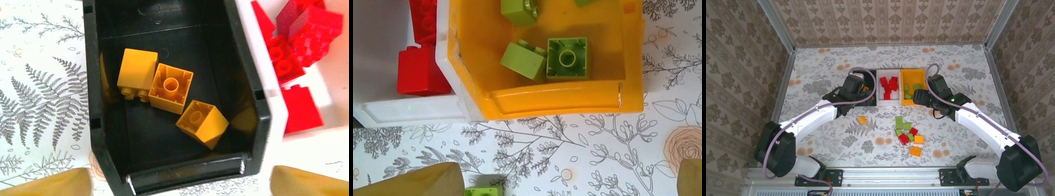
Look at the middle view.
Moving straight along its axis, the tool tip reaches the level of the white rectangular bin near [369, 0] after seven inches.
With respect to the gripper tips, the lateral displacement of the orange rectangular bin near [474, 0] is three inches left.
Pointing the fingers straight at the white rectangular bin near [369, 0] calls for a shift of seven inches left and one inch up.
In the gripper's forward direction, the gap from the tips to the orange rectangular bin near [474, 0] measures five inches.
In the end effector frame, the vertical misalignment between the approach axis and the orange rectangular bin near [474, 0] is one inch up.
